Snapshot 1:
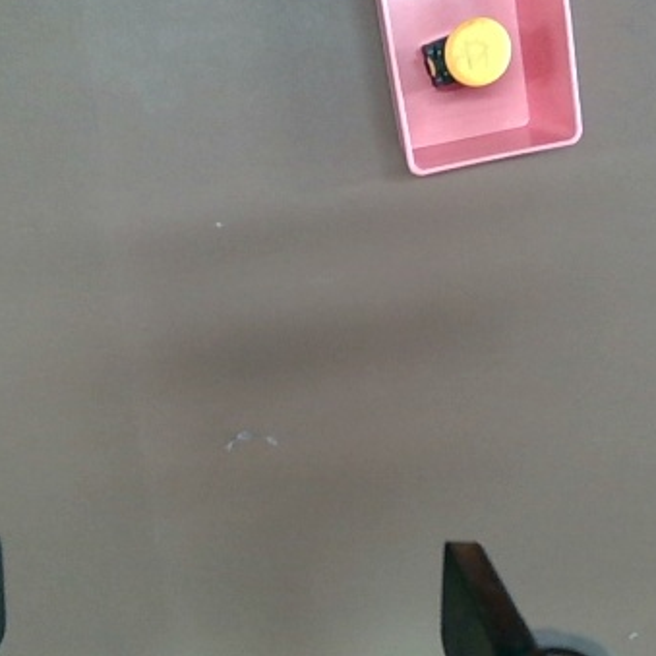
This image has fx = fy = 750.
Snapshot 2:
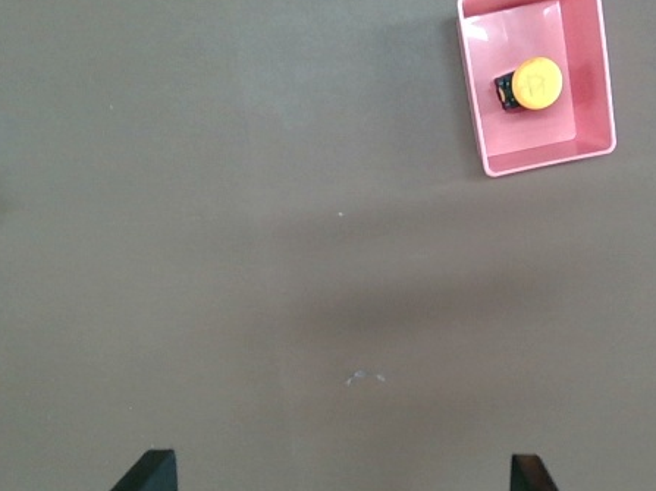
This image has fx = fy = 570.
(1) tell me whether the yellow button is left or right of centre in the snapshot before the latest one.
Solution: Right.
